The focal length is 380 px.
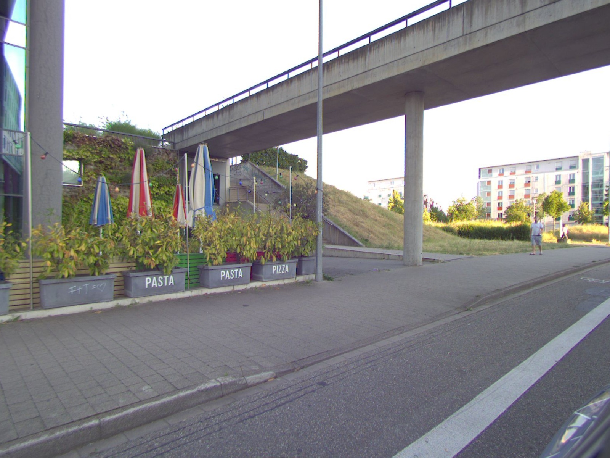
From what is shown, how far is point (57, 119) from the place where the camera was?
7195 millimetres

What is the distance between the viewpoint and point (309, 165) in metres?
32.0

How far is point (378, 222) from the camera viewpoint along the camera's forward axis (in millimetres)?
26279

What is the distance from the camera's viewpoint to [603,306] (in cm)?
714

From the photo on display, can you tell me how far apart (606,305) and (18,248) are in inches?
384

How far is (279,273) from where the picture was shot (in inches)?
329

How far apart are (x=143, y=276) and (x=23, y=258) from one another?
1728mm

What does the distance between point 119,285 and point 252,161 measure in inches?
853

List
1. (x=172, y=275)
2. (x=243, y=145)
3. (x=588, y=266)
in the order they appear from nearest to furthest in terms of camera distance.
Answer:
(x=172, y=275), (x=588, y=266), (x=243, y=145)

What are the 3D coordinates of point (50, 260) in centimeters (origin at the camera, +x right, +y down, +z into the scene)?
(-390, 46, 559)

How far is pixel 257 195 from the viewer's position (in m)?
26.5

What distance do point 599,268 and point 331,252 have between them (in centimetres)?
956

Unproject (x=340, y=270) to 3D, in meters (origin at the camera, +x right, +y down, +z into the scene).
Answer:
(1.01, 1.13, 10.98)

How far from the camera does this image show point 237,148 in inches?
839

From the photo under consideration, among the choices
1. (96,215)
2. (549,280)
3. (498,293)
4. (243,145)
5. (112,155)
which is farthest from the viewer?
(243,145)

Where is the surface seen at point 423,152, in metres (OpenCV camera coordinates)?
(3.84, -2.42, 12.57)

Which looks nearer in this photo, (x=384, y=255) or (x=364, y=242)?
(x=384, y=255)

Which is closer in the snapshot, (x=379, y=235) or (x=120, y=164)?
(x=120, y=164)

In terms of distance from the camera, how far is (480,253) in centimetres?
1668

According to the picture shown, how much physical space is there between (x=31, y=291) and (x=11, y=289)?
262 mm

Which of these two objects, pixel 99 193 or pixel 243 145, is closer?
pixel 99 193

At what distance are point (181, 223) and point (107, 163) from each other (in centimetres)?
1425

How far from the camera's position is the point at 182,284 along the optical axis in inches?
267
